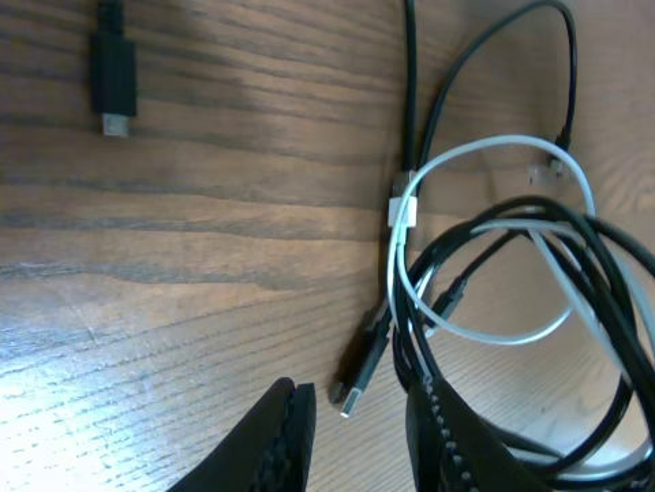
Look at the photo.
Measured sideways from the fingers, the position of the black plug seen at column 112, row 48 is 7.1 cm to the left.
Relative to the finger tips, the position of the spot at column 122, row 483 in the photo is lower.
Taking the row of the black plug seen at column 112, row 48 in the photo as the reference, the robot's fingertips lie below it.
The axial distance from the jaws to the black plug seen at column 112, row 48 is 6.6 cm.
